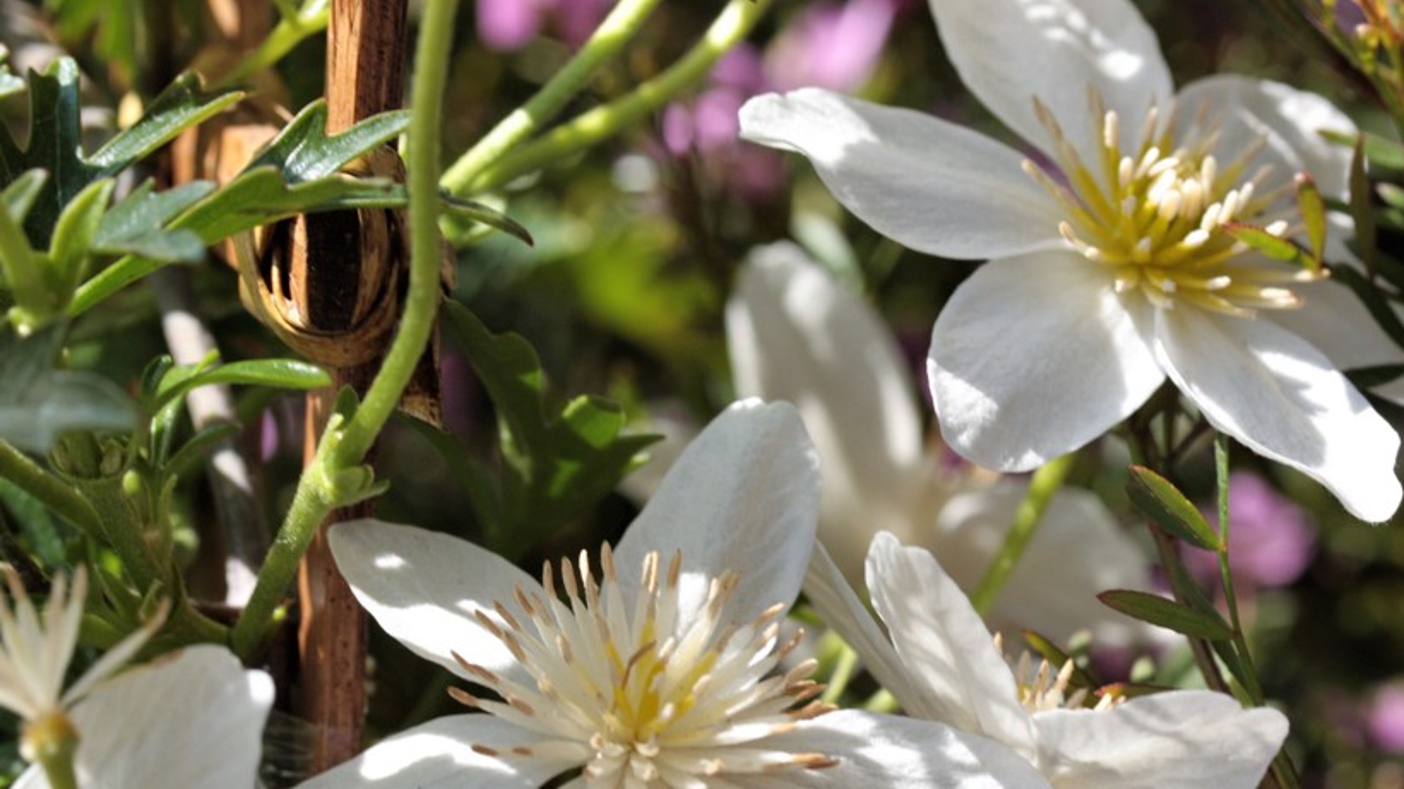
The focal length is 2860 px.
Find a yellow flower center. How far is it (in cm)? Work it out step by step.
Position in the image: (648, 699)
Edges: (480, 616), (829, 764)
Size in pixels = √((829 - 480)² + (764 - 616)²) = 379 px
Real size ≈ 2.9 cm
Depth = focal length · real size / size in pixels = 2860 · 2.9 / 379 = 21.9 cm
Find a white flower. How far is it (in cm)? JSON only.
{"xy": [648, 759], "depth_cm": 21.9}
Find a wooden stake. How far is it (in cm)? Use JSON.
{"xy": [333, 305], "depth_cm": 21.2}
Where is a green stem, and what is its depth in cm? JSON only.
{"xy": [682, 69], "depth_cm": 26.5}
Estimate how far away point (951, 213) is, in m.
0.243
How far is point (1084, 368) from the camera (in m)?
0.239
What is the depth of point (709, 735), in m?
0.220
